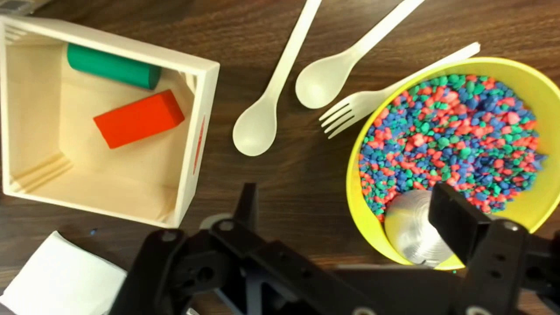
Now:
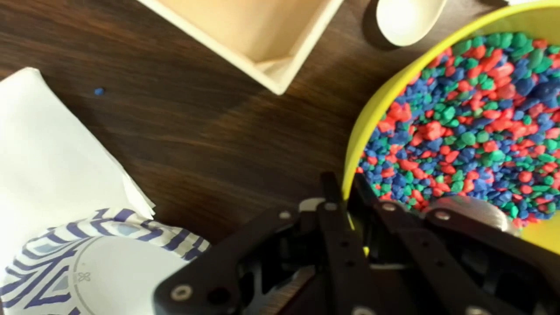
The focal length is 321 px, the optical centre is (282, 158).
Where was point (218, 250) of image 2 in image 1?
on the gripper
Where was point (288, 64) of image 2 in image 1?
[173, 214]
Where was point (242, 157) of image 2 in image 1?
hidden
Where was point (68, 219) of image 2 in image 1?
[105, 307]
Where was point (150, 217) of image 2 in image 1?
hidden
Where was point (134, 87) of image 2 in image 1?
[112, 223]
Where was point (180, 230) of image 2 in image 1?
hidden
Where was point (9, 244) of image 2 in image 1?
out of view
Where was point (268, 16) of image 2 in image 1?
[171, 161]
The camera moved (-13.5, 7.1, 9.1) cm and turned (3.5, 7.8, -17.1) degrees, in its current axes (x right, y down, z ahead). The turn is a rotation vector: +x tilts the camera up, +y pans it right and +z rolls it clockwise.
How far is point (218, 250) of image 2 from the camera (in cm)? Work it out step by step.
In image 1: it moves with the camera, so can't triangulate
Depth ≈ 10.0 cm
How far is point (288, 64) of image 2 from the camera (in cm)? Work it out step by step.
In image 1: (173, 214)
Lens distortion: small
Without the rotation = (173, 214) rotated by (-3.5, -7.8, 17.1) degrees = (105, 194)
Shift in x = 105 - 288 = -183 px
Pixels from centre = 105 - 282 = -177 px
Depth = (focal length · move right - pixels from centre · move ahead) / shift = (321 · (-13.5) - (-177) · 9.1) / (-183) = (-4333.5 - (-1610.7)) / (-183) = -2722.8 / (-183) = 14.9 cm
